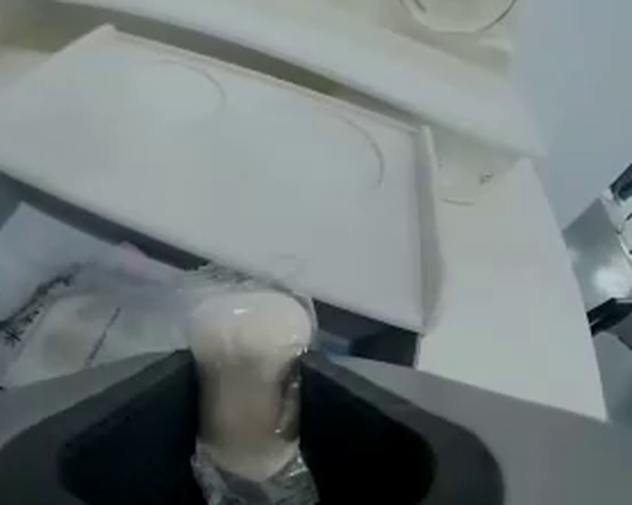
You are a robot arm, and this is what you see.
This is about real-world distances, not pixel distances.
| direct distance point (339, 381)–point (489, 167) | 261 millimeters. |
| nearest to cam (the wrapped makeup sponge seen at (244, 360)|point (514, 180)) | The wrapped makeup sponge seen at (244, 360). |
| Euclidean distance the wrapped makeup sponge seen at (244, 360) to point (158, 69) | 186 millimeters. |
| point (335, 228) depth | 161 millimeters. |
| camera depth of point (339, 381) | 95 millimeters. |
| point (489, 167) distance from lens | 286 millimeters. |
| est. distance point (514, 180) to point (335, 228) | 334 millimeters. |
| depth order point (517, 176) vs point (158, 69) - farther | Point (517, 176). |
